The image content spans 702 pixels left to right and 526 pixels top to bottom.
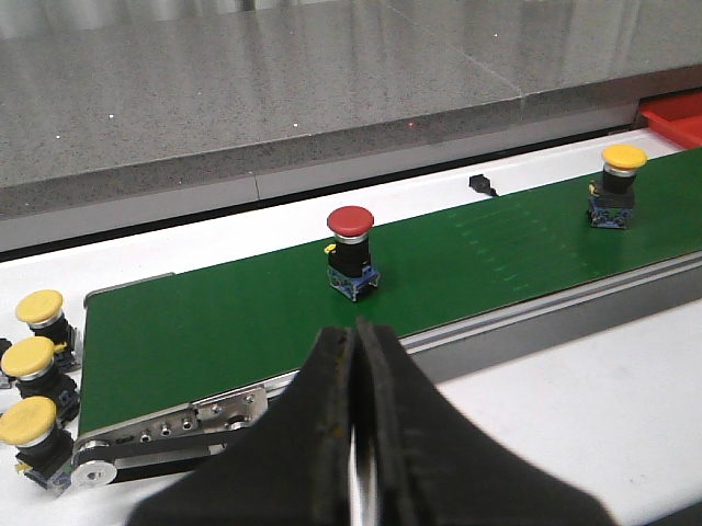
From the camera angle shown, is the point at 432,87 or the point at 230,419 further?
the point at 432,87

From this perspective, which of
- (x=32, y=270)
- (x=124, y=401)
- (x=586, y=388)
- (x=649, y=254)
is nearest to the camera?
(x=124, y=401)

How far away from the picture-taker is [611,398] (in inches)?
18.00

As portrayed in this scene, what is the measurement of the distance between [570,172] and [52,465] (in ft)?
2.24

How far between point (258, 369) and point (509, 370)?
224mm

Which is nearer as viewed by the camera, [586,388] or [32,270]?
[586,388]

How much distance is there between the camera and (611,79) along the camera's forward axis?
2.504 ft

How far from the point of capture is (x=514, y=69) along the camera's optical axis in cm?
80.8

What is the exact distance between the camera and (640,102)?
815 millimetres

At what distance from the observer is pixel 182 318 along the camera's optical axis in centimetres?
45.6

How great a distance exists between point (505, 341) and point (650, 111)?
55.3 cm

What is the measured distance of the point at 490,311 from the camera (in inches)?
17.54

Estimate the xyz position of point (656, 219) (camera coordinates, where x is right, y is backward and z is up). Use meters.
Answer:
(0.305, -0.546, 0.021)

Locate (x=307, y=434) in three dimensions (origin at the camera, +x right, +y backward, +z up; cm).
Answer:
(-0.6, -7.1, -2.5)

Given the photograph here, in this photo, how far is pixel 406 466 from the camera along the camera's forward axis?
0.06m

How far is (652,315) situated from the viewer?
1.758 feet

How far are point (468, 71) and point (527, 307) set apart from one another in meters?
0.47

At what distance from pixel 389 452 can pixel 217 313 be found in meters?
0.41

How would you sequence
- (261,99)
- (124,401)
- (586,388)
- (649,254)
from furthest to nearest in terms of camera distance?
(261,99), (649,254), (586,388), (124,401)

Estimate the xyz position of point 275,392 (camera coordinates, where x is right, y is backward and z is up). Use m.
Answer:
(-0.057, -0.409, -0.115)

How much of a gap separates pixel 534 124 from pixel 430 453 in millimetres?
785

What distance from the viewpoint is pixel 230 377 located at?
40.5cm

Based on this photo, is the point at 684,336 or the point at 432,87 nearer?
the point at 684,336
